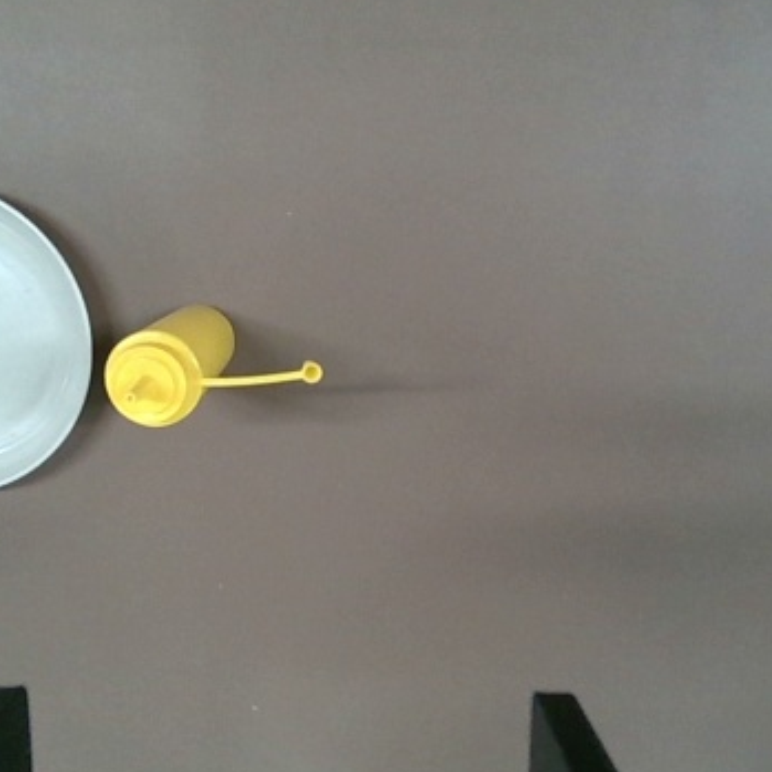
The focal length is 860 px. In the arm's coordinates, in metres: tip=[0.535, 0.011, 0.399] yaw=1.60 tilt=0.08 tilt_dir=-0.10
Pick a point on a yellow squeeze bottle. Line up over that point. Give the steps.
Yellow squeeze bottle: at (164, 368)
Going straight down, the gripper lands at: (327, 374)
Gap right in the image ≈ -0.073 m
Gap up in the image ≈ 0.028 m
Image right, in the arm's axes = (cos(yaw), sin(yaw)) = (cos(1.60), sin(1.60)) = (-0.029, 1.000)
Image up, in the arm's axes = (-sin(yaw), cos(yaw)) = (-1.000, -0.029)
Move = gap right × image right + gap up × image up = -0.073 × (-0.029, 1.000) + 0.028 × (-1.000, -0.029) = (-0.026, -0.074) m
Goal = tip + move = (0.535, 0.011) + (-0.026, -0.074) = (0.509, -0.063) m
Length of the move = √((-0.026)² + (-0.074)²) = 0.078 m
Lined up already (within 0.02 m)? 0.078 ≥ 0.02, so no
